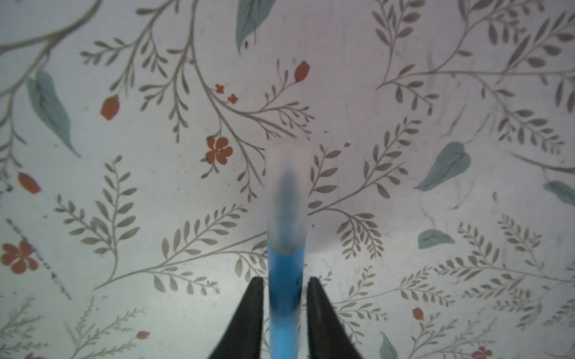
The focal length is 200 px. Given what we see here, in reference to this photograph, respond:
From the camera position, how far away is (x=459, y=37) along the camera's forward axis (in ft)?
0.305

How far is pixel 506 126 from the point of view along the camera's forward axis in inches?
4.10

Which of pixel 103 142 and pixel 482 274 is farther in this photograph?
pixel 482 274

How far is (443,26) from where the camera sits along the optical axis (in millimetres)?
91

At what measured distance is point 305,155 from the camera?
0.322 ft

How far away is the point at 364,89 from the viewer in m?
0.094

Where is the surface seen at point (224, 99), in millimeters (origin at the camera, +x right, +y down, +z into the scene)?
(-28, -32, 90)

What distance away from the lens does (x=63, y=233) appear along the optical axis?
9.6 cm

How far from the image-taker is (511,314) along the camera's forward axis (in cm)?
13.2

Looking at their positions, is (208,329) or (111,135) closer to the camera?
(111,135)

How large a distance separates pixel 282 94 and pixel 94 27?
0.258 ft

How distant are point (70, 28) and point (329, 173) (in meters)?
0.122

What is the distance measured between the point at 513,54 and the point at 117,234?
210mm

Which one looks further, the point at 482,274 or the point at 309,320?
the point at 482,274

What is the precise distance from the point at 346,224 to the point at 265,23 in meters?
0.097

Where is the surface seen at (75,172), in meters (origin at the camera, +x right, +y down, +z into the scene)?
(-0.096, -0.001, 0.091)

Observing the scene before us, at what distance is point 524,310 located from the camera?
132 mm

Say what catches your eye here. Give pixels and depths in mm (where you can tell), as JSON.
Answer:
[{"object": "blue pen", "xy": [285, 264], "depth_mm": 89}, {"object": "translucent cap", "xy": [287, 192]}]
